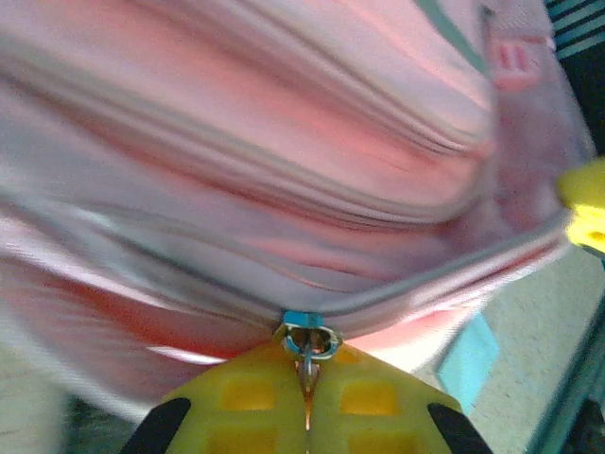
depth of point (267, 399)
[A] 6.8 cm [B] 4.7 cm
[A] 6.8 cm
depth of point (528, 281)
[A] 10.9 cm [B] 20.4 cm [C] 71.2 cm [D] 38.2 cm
[D] 38.2 cm
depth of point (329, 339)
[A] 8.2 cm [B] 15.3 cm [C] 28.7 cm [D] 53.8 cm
[A] 8.2 cm
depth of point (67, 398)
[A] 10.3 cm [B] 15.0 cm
[B] 15.0 cm
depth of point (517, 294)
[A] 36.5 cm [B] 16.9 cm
[A] 36.5 cm
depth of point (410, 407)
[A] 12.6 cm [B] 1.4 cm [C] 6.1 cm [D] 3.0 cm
[C] 6.1 cm
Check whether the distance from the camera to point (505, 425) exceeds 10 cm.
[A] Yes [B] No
[A] Yes
